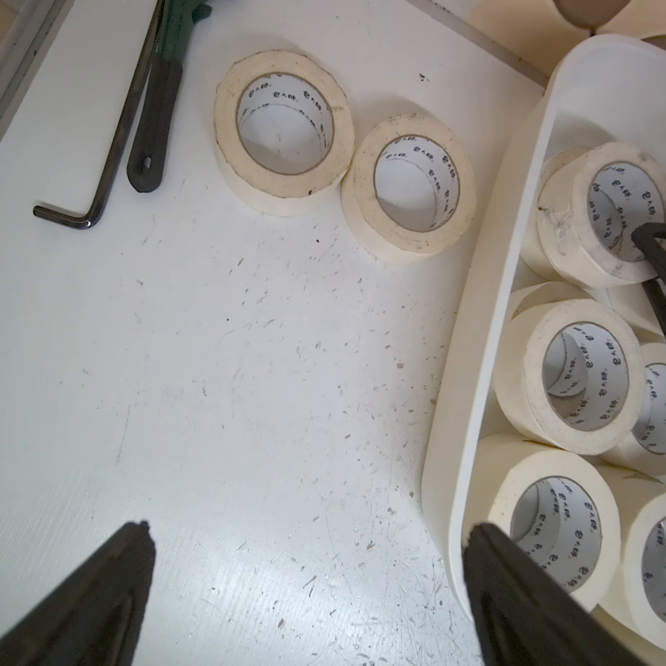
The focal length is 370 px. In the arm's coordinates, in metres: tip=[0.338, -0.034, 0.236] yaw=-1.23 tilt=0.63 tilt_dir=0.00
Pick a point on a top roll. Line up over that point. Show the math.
Top roll: at (605, 213)
Spot straight below the gripper: (249, 429)
Gap right in the picture ≈ 0.331 m
Gap up in the picture ≈ 0.184 m
Picture right, in the arm's axes = (cos(yaw), sin(yaw)) = (cos(-1.23), sin(-1.23)) = (0.334, -0.942)
Picture up, in the arm's axes = (-sin(yaw), cos(yaw)) = (0.942, 0.334)
Move = gap right × picture right + gap up × picture up = 0.331 × (0.334, -0.942) + 0.184 × (0.942, 0.334) = (0.284, -0.250) m
New position = tip + move = (0.338, -0.034) + (0.284, -0.250) = (0.622, -0.284) m
Distance to move = √(0.284² + (-0.250)²) = 0.378 m
Lined up before the move (within 0.02 m)? 0.378 ≥ 0.02, so no
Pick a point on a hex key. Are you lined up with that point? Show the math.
Hex key: at (113, 167)
Spot straight below the gripper: (249, 429)
Gap right in the picture ≈ -0.112 m
Gap up in the picture ≈ 0.199 m
Picture right, in the arm's axes = (cos(yaw), sin(yaw)) = (cos(-1.23), sin(-1.23)) = (0.334, -0.942)
Picture up, in the arm's axes = (-sin(yaw), cos(yaw)) = (0.942, 0.334)
Move = gap right × picture right + gap up × picture up = -0.112 × (0.334, -0.942) + 0.199 × (0.942, 0.334) = (0.150, 0.172) m
New position = tip + move = (0.338, -0.034) + (0.150, 0.172) = (0.488, 0.138) m
Distance to move = √(0.150² + 0.172²) = 0.228 m
Lined up (within 0.02 m)? 0.228 ≥ 0.02, so no
